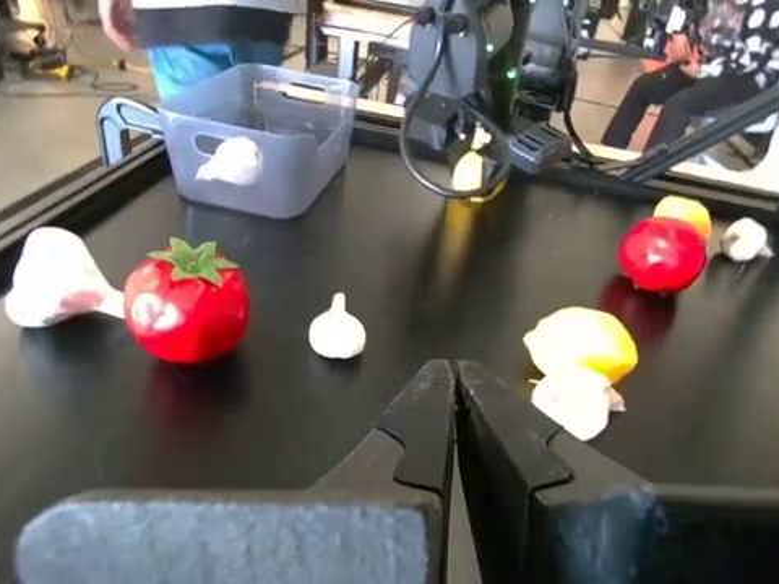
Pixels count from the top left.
Seen from in front of a backlit sign showing this photo, does the red tomato at (187, 305) appear to the left or right of the toy lemon at (580, 338)?
Answer:
left
If a claw at its widest opening fit the garlic bulb at (335, 331) with no room to spare, could it pick up the red tomato at (187, 305)?
Answer:
no
If a lidar swept both from the same distance, which of the red tomato at (187, 305) or the garlic bulb at (335, 331) would it hit with fewer beams?
Answer:
the garlic bulb
Would sliding the red tomato at (187, 305) rightward in the image start closing the horizontal gap to the garlic bulb at (335, 331)?
Answer:
yes
If a detector's box slid from the garlic bulb at (335, 331) onto the toy lemon at (580, 338) by mistake, did it slide right or left?
Answer:
right
